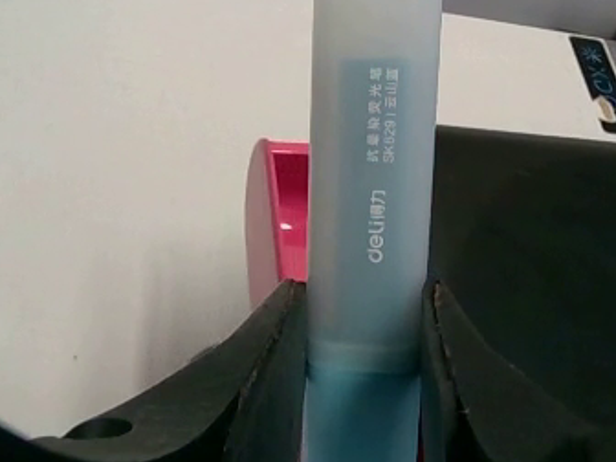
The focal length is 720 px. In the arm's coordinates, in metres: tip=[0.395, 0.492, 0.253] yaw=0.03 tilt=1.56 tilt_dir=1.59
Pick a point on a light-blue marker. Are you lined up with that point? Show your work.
Light-blue marker: at (376, 191)
Going straight down, the gripper lands at: (366, 299)
Error right in the image ≈ -0.007 m
Error up in the image ≈ 0.005 m
Image right, in the arm's axes = (cos(yaw), sin(yaw)) = (cos(0.03), sin(0.03)) = (1.000, 0.030)
Image up, in the arm's axes = (-sin(yaw), cos(yaw)) = (-0.030, 1.000)
Move = error right · image right + error up · image up = -0.007 · (1.000, 0.030) + 0.005 · (-0.030, 1.000) = (-0.007, 0.005) m
Goal = tip + move = (0.395, 0.492) + (-0.007, 0.005) = (0.388, 0.497) m
Distance to move = √((-0.007)² + 0.005²) = 0.009 m
Lined up (within 0.02 m)? 0.009 < 0.02, so yes
